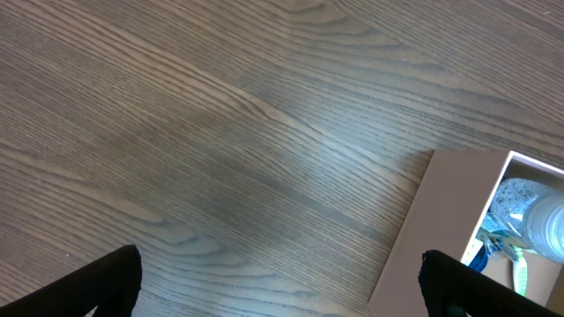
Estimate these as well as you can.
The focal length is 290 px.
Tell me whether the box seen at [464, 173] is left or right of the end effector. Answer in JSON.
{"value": "right"}
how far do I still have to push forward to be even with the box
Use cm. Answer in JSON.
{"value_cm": 14.2}
